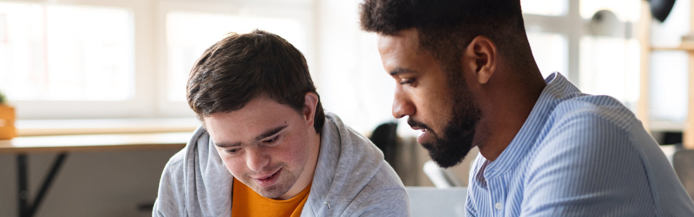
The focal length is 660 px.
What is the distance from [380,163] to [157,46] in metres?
2.53

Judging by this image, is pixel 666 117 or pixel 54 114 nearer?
pixel 54 114

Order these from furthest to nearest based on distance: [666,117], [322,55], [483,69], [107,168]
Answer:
1. [666,117]
2. [322,55]
3. [107,168]
4. [483,69]

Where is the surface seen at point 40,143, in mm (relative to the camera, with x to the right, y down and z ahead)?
(-1161, 134, 2554)

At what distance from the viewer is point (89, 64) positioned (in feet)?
11.1

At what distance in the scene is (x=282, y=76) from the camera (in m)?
1.17

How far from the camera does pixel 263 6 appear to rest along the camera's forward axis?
383 cm

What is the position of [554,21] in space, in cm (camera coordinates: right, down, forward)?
(135, -56, 422)

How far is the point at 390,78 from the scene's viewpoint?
3590mm

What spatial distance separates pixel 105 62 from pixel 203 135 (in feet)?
7.45

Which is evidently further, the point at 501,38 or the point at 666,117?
the point at 666,117

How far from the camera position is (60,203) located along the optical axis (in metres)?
3.24

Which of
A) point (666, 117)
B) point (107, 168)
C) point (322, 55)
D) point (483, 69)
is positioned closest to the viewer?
point (483, 69)

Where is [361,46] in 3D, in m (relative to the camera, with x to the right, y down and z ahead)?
(0.08, -0.34, 3.65)

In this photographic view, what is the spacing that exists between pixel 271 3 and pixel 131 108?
3.21ft

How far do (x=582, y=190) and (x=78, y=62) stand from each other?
3160mm

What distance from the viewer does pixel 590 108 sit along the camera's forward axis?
2.36ft

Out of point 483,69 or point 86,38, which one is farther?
point 86,38

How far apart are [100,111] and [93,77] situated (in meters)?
0.17

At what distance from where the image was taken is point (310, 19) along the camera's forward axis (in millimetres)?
4015

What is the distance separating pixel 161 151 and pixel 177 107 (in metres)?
0.28

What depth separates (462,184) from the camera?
1.93 meters

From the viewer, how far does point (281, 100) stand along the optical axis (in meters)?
1.16
